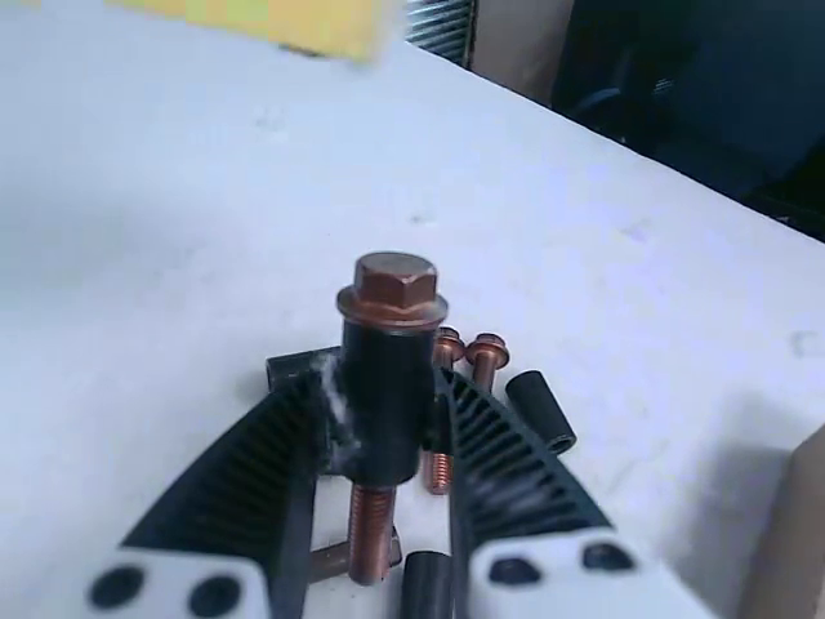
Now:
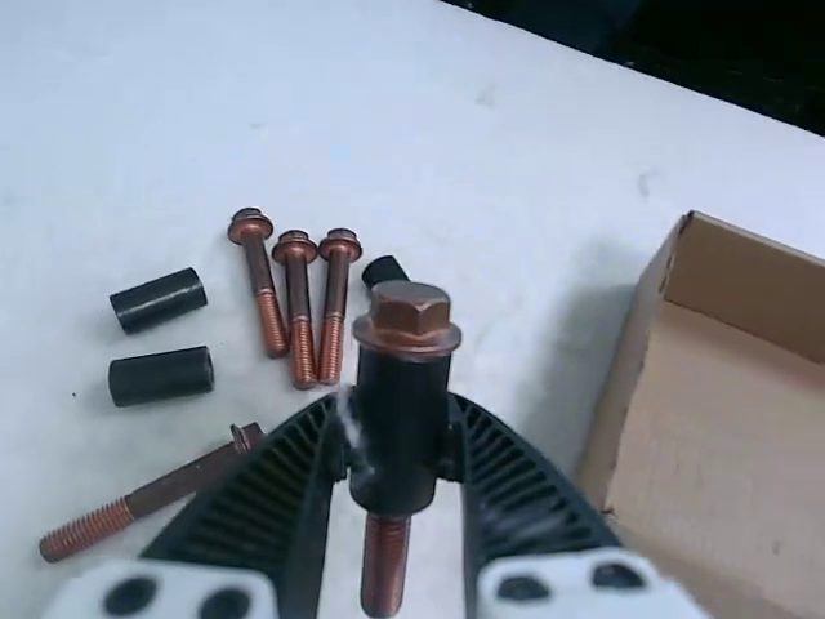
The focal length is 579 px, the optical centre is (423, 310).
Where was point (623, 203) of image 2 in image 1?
[776, 361]
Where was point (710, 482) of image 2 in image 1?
out of view
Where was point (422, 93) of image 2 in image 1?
[573, 220]
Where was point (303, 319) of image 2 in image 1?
hidden
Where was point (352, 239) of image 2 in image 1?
[501, 346]
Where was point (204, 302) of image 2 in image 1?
hidden
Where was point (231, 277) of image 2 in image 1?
hidden
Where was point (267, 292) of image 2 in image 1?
hidden
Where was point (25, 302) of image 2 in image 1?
[193, 349]
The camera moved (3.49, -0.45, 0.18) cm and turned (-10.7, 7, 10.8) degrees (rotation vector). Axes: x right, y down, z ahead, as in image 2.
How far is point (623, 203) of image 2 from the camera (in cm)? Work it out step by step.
Match in image 1: (776, 361)
Lens distortion: small
Without the rotation = (776, 361) rotated by (10.7, -7, -10.8) degrees = (682, 196)
Shift in x = 682 - 623 = 59 px
Pixels from centre = 682 - 423 = 259 px
Depth = (focal length × move right - pixels from centre × move ahead) / shift = (579 × 3.49 - 259 × 0.18) / 59 = (2020.71 - 46.62) / 59 = 1974.09 / 59 = 33.5 cm
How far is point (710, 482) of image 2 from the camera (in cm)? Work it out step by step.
Match in image 1: out of view, so can't triangulate
Estimated depth ≈ 23.8 cm
